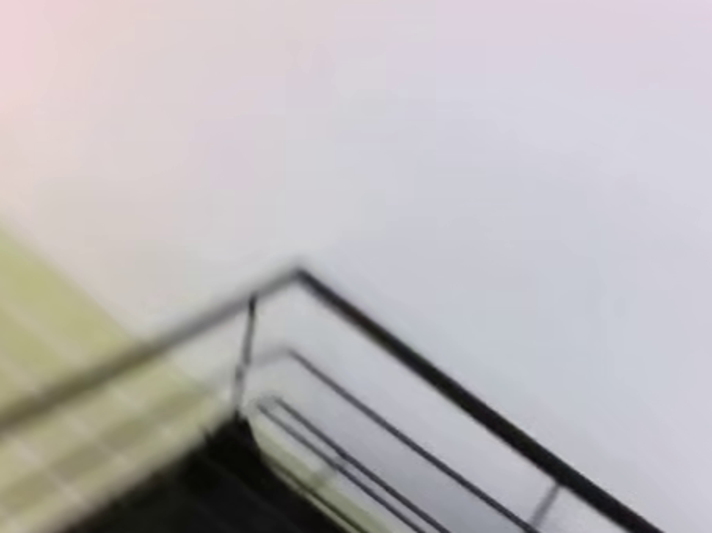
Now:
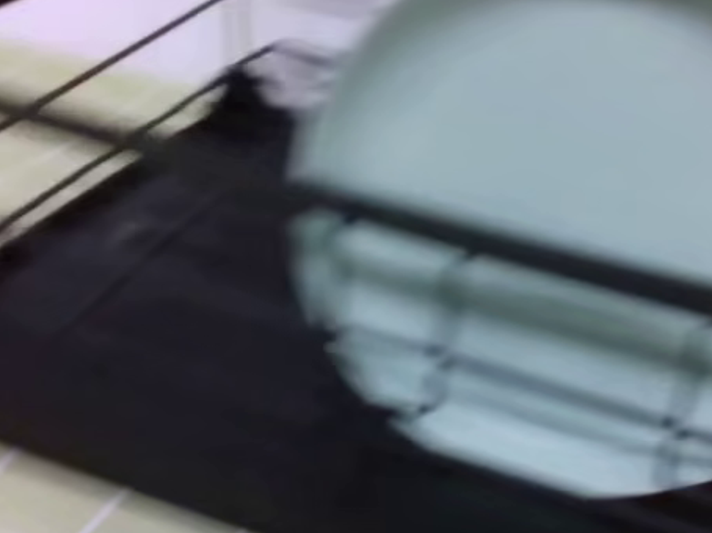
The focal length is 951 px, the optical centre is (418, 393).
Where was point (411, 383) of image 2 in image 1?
out of view
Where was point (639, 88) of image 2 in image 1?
out of view
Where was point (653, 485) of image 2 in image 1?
out of view
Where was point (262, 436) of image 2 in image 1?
out of view
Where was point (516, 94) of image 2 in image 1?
out of view
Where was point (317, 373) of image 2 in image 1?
out of view
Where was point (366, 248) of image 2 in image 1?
out of view
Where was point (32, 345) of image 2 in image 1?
out of view
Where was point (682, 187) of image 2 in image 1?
out of view
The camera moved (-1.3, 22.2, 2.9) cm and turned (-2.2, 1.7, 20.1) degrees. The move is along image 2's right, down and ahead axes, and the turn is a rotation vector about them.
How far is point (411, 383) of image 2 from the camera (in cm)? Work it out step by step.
In image 1: out of view, so can't triangulate
Depth ≈ 39.3 cm
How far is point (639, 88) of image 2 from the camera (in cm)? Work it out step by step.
In image 1: out of view, so can't triangulate
Depth ≈ 31.8 cm
